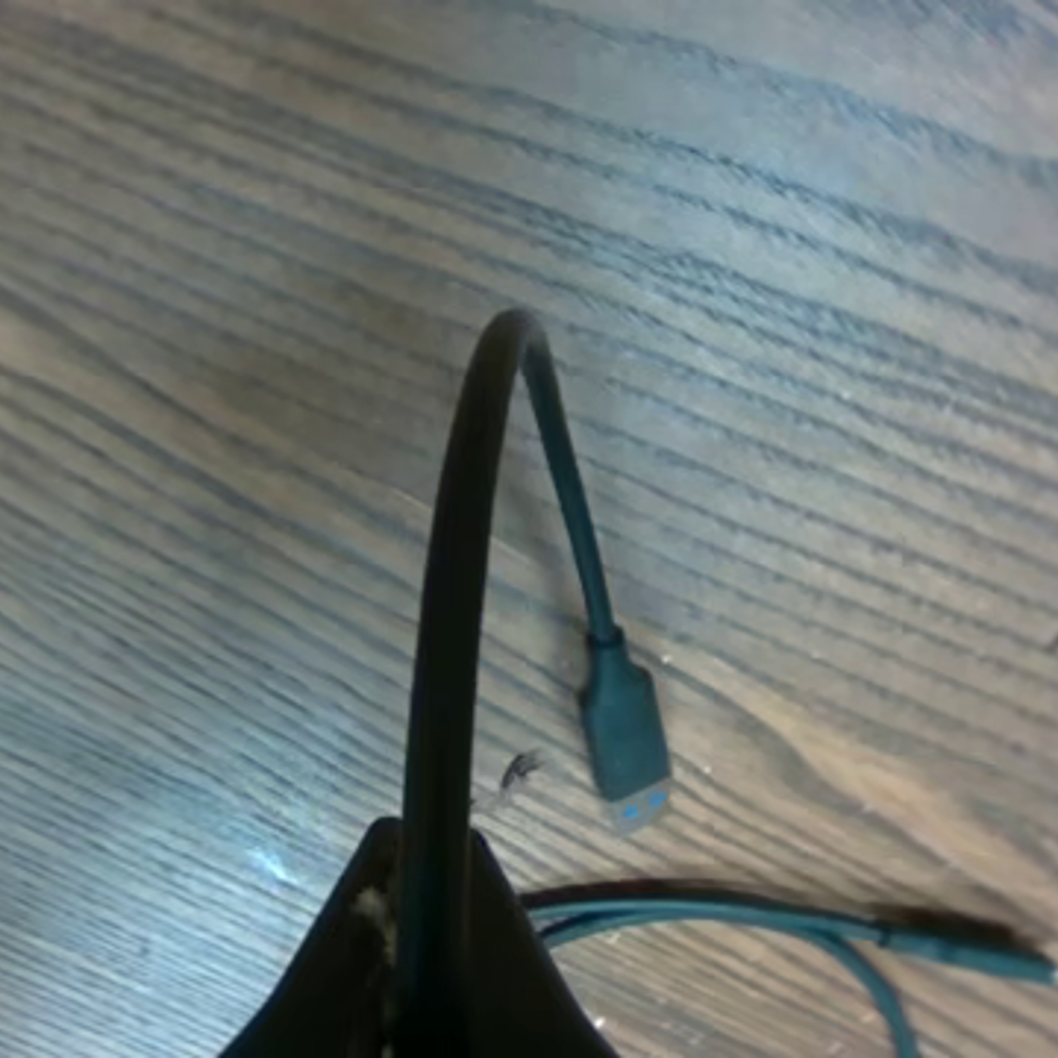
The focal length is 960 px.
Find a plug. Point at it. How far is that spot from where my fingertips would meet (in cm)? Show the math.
Where the fingertips would meet: at (425, 870), depth: about 9.5 cm
Plug: at (630, 765), depth: about 19.0 cm
Ahead = object depth - fingertip depth = 19.0 - 9.5 = 9.5 cm
Right of the fingertips: about 4.0 cm
Down from the fingertips: about 1.3 cm
Total distance = sqrt(ahead^2 + right^2 + down^2) = sqrt(9.5^2 + 4.0^2 + 1.3^2) = 10.4 cm
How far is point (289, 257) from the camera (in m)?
0.163
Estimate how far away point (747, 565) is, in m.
0.179
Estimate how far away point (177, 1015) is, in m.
0.207
